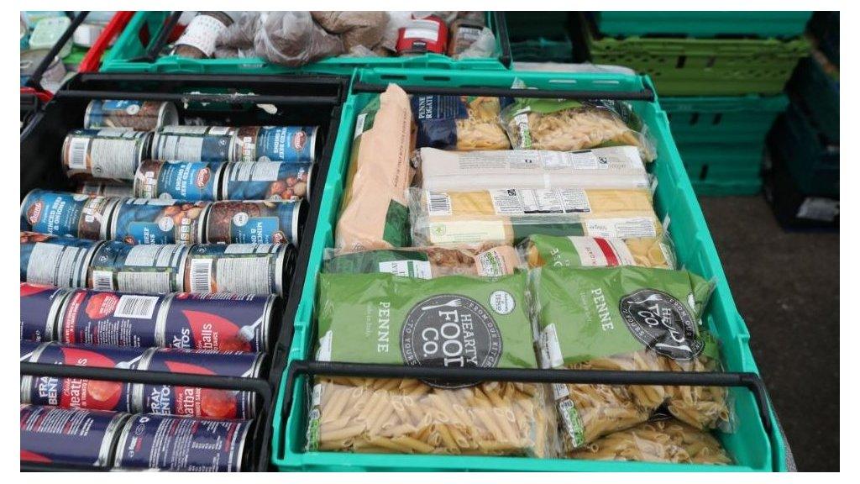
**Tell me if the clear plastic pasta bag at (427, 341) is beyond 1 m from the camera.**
No.

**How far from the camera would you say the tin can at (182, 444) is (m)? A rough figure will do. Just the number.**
0.69

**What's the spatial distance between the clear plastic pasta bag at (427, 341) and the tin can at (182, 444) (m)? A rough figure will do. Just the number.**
0.22

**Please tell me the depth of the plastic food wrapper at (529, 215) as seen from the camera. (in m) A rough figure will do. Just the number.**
0.88

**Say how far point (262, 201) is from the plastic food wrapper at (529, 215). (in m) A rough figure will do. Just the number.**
0.29

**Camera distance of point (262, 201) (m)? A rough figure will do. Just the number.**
0.89

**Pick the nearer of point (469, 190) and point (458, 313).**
point (458, 313)

